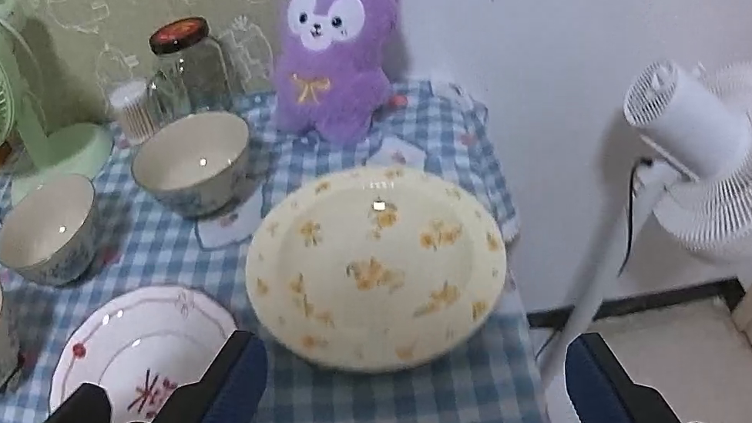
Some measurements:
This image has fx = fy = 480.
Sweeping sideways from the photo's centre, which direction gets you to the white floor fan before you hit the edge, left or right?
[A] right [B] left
A

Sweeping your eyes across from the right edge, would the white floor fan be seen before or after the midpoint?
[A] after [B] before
B

